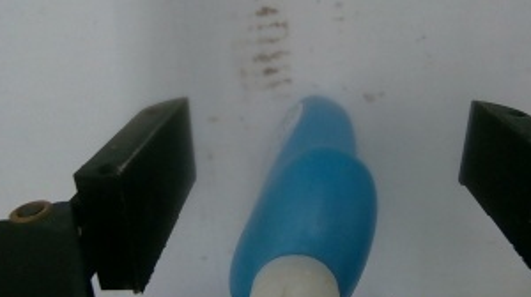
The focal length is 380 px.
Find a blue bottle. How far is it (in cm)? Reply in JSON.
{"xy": [305, 244], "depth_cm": 14.2}
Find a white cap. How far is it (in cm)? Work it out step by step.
Pixel: (294, 296)
Endpoints: (252, 288), (337, 288)
Size in pixels = 337 − 252 = 85 px
Real size ≈ 2.9 cm
Depth = focal length × real size / size in pixels = 380 × 2.9 / 85 = 13.0 cm
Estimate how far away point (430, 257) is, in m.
0.325
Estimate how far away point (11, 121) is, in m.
0.317
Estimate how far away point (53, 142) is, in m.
0.319
